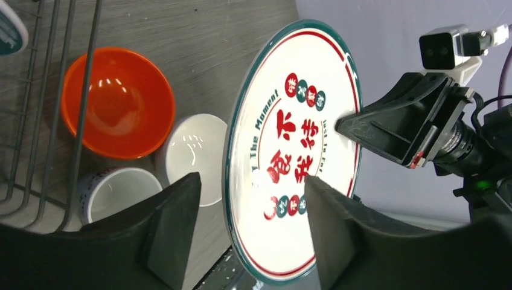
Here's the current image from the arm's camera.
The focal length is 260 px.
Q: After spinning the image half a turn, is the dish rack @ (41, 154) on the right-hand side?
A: yes
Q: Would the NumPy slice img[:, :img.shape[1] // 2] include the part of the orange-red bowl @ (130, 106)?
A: yes
